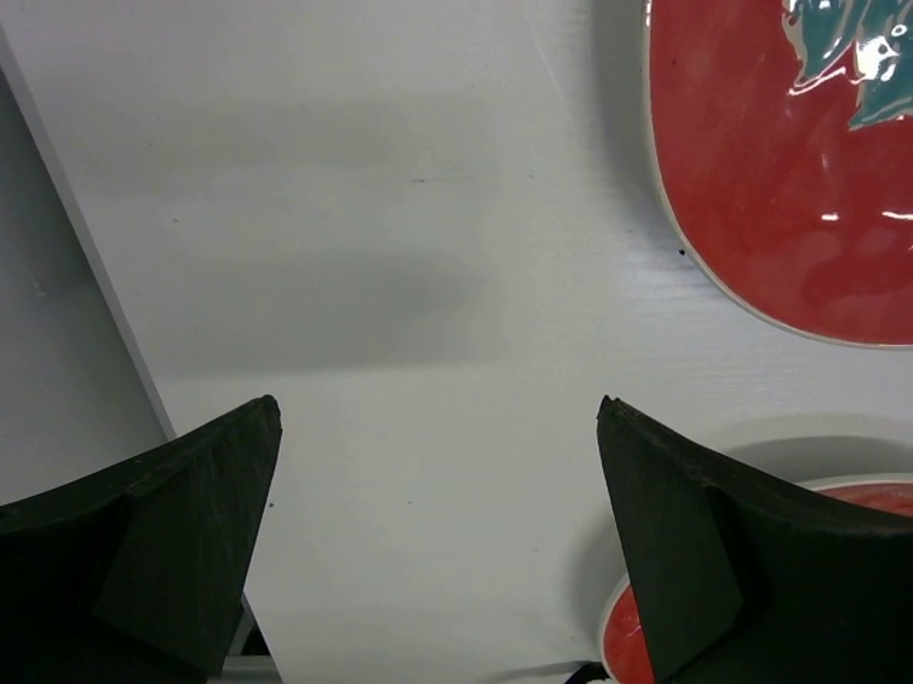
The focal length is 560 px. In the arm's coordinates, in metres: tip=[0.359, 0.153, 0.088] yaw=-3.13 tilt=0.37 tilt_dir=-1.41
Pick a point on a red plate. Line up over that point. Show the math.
Red plate: pixel (781, 103)
Going straight down, the gripper lands at: (455, 294)
Error right in the image ≈ 0.100 m
Error up in the image ≈ 0.071 m
Image right, in the arm's axes = (cos(yaw), sin(yaw)) = (cos(-3.13), sin(-3.13)) = (-1.000, -0.012)
Image up, in the arm's axes = (-sin(yaw), cos(yaw)) = (0.012, -1.000)
Move = error right × image right + error up × image up = 0.100 × (-1.000, -0.012) + 0.071 × (0.012, -1.000) = (-0.099, -0.072) m
Goal = tip + move = (0.359, 0.153) + (-0.099, -0.072) = (0.260, 0.081) m
Length of the move = √((-0.099)² + (-0.072)²) = 0.122 m
Lined up already (within 0.02 m)? 0.122 ≥ 0.02, so no
